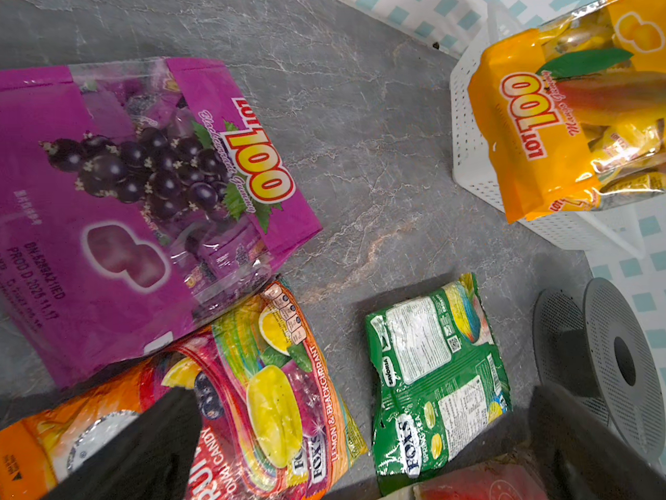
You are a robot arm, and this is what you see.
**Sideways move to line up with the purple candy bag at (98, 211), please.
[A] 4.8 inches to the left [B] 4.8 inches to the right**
A

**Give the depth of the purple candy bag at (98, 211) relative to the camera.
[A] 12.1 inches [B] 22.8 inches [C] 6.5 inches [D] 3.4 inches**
C

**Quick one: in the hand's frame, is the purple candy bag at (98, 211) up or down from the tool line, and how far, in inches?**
0.5 inches up

